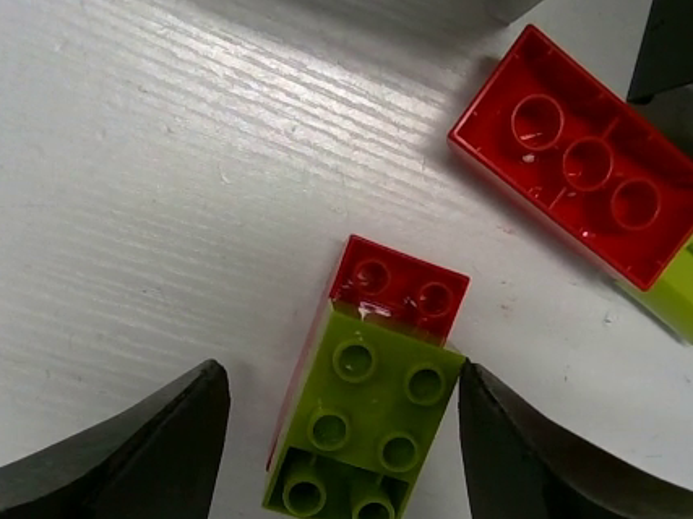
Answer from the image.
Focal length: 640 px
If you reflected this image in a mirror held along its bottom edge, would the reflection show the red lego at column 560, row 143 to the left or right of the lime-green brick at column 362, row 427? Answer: Right.
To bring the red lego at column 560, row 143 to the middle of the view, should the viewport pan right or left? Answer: Right.
